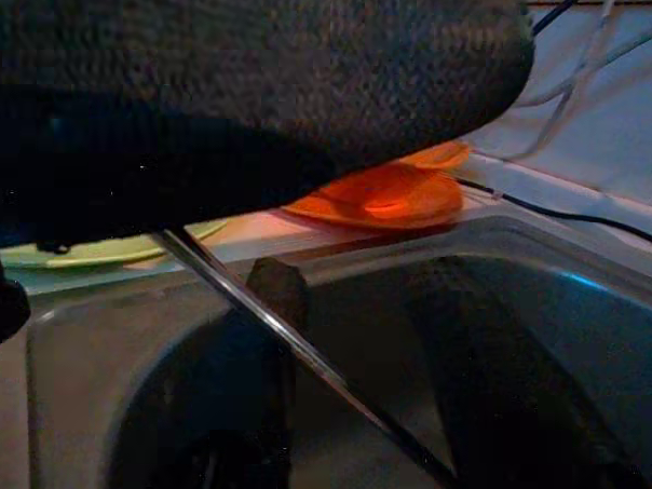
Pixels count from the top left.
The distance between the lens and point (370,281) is 12.6 inches.
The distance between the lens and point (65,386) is 7.2 inches.
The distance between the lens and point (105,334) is 8.5 inches.
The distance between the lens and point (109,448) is 6.4 inches.
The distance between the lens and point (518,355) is 2.7 inches.
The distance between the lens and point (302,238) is 13.5 inches.
